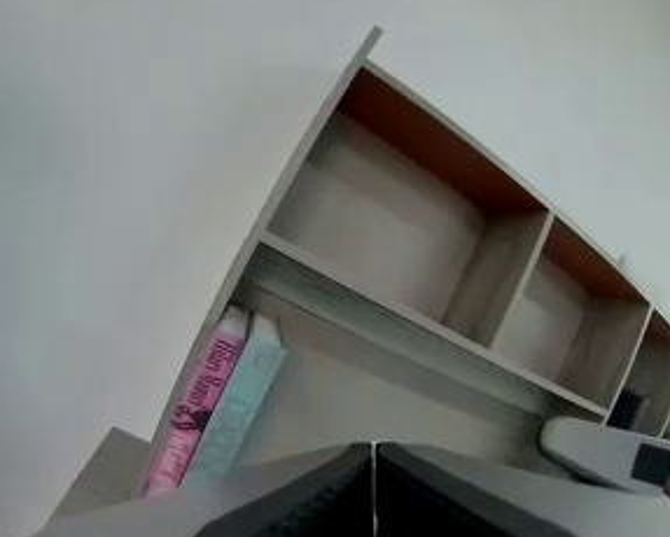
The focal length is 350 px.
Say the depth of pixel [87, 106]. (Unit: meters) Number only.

0.402

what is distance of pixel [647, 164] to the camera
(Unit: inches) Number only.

24.6

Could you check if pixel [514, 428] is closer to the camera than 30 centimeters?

no

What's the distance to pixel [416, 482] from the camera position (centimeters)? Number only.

8.1

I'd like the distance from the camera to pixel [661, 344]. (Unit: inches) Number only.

23.7

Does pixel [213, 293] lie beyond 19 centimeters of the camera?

yes

